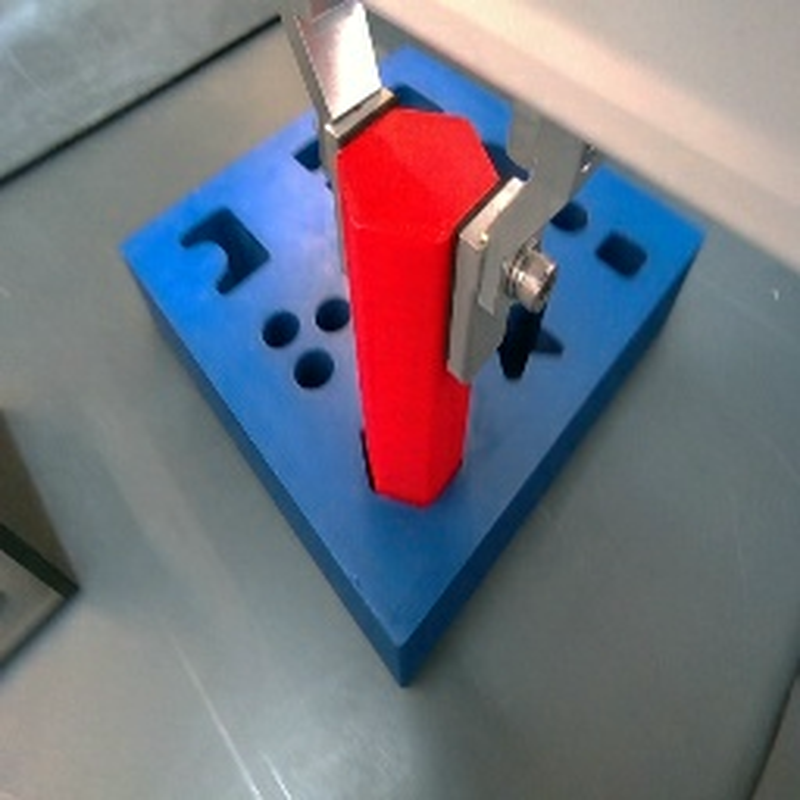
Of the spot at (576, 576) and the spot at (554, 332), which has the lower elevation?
spot at (576, 576)
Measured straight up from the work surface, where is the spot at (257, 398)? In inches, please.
1.8
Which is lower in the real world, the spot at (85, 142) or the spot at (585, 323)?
spot at (85, 142)
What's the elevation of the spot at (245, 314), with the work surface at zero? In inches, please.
1.8
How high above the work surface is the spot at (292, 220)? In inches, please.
1.8
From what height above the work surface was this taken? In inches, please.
8.9
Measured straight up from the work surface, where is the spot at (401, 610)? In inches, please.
1.9
